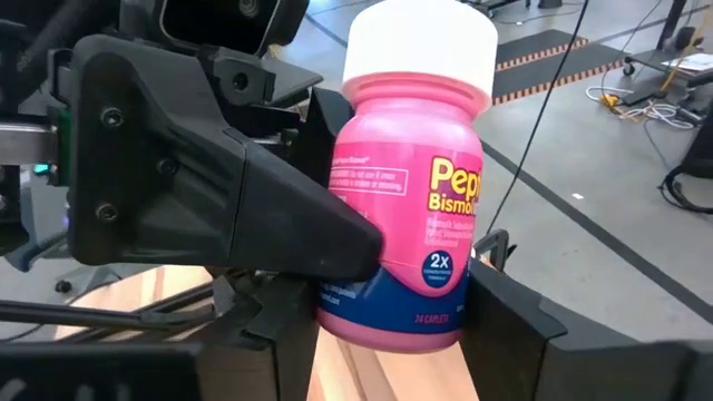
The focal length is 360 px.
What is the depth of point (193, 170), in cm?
9.1
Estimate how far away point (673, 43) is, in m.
2.696
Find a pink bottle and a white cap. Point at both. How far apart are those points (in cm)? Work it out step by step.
Pink bottle: at (419, 65), depth ≈ 8.0 cm
White cap: at (427, 37), depth ≈ 8.1 cm
Offset in the image plane ≈ 0.7 cm
Depth offset = 8.1 - 8.0 = 0.1 cm
Distance = sqrt(offset in the image plane^2 + depth offset^2) = sqrt(0.7^2 + 0.1^2) = 0.7 cm
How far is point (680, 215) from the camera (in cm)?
170.3
